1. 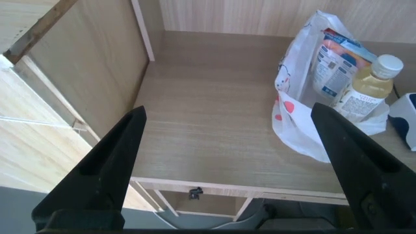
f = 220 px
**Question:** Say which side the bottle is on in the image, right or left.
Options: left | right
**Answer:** right

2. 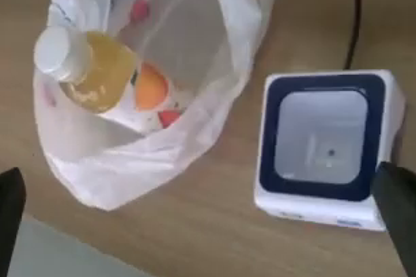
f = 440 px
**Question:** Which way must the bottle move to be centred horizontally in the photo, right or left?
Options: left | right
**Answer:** right

